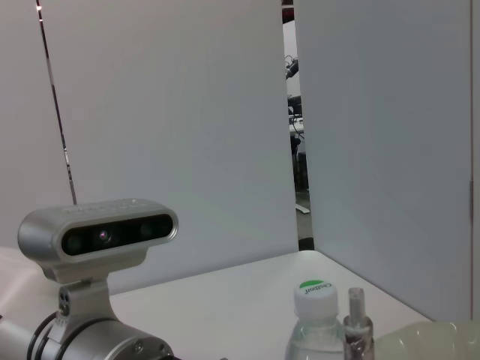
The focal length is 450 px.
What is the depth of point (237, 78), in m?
0.808
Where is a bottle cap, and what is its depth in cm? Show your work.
Position in the image: (316, 298)
Edges: (294, 301), (336, 298)
Size in the image = sqrt((336 - 294)^2 + (301 - 298)^2) = 42 px
Actual size ≈ 3.1 cm
Distance from the camera = focal length * actual size / size in the image = 450 * 3.1 / 42 = 33.2 cm
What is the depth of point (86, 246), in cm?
23.1
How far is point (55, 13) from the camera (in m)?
0.691
